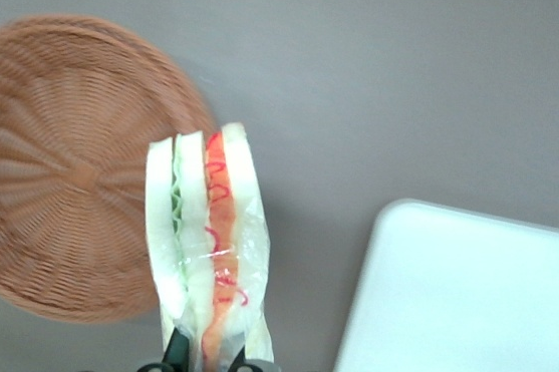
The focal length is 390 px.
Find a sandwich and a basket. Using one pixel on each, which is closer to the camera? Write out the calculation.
Sandwich: at (208, 257), depth ~ 14.8 cm
Basket: at (48, 171), depth ~ 40.8 cm
Comparison: 14.8 < 40.8
Closer to the camera: sandwich
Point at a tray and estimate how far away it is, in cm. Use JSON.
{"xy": [459, 332], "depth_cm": 43.2}
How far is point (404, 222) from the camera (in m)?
0.411
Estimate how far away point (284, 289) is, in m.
0.436
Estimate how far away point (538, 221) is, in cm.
40.7
